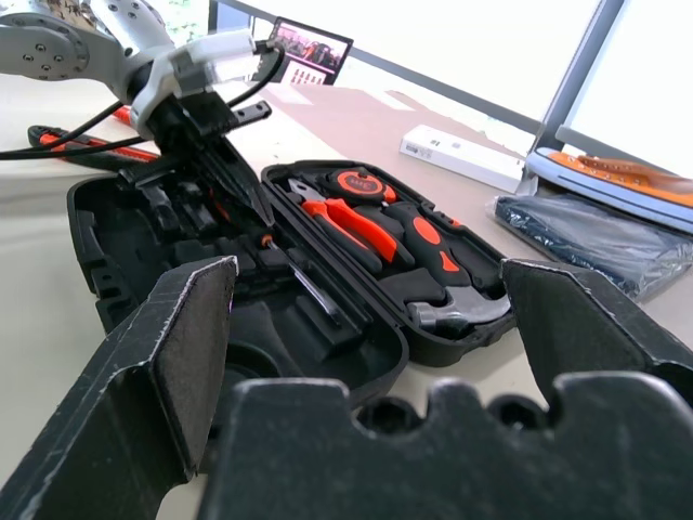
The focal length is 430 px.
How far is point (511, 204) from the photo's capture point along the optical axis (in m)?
0.47

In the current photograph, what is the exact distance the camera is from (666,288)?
43.3cm

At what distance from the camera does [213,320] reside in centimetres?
8.5

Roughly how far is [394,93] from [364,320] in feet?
2.58

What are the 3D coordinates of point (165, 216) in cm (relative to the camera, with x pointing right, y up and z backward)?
(-12.6, 2.9, -30.3)

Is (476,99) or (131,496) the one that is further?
(476,99)

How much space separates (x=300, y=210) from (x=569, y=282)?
27.7 cm

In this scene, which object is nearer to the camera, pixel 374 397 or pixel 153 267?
pixel 374 397

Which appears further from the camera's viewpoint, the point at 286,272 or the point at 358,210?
the point at 358,210

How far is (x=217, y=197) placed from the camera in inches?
13.06

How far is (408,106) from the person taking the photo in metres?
0.87

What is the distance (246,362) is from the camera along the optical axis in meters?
0.22

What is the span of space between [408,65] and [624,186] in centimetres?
64.8

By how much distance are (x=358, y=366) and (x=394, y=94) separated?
0.81m

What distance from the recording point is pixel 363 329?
0.845 ft

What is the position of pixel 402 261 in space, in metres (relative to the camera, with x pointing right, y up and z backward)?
(0.045, -0.003, -0.322)

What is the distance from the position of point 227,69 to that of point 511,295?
0.23 m

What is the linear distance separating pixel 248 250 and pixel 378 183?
0.18 metres

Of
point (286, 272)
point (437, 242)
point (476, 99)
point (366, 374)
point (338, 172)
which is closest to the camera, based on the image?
point (366, 374)

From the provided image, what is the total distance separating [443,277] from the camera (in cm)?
31.1

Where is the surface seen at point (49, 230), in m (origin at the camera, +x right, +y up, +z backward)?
(-0.201, 0.019, -0.291)

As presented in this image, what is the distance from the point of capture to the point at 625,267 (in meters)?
0.39

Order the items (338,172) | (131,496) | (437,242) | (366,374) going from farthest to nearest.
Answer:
(338,172) > (437,242) > (366,374) > (131,496)
